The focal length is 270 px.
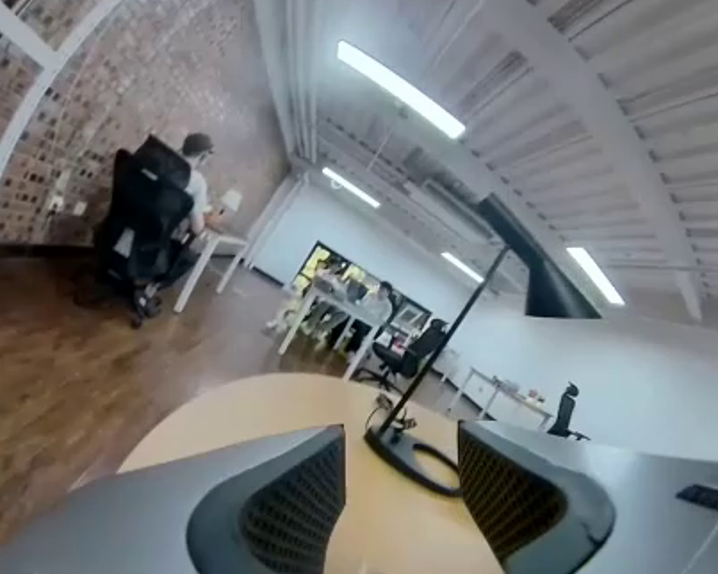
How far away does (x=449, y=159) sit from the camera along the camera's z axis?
3037 millimetres

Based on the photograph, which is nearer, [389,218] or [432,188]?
[432,188]

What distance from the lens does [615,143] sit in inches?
52.92

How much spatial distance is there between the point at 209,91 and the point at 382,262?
435.2cm

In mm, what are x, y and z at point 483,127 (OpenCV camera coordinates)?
(1323, -1790, 2491)

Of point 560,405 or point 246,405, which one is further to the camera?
point 560,405

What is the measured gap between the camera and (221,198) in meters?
3.254

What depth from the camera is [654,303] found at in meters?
2.698

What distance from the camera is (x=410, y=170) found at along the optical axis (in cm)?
430.0

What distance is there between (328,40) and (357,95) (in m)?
0.856

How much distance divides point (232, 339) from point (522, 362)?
4883mm

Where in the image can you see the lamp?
[417,460]

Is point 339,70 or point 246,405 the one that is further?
point 339,70

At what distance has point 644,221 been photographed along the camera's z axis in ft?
6.323

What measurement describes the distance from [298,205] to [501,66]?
473.5cm

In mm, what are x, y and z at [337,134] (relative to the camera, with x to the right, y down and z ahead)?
(-434, -2604, 4290)

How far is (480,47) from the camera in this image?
1622 mm

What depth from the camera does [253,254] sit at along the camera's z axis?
221.89 inches
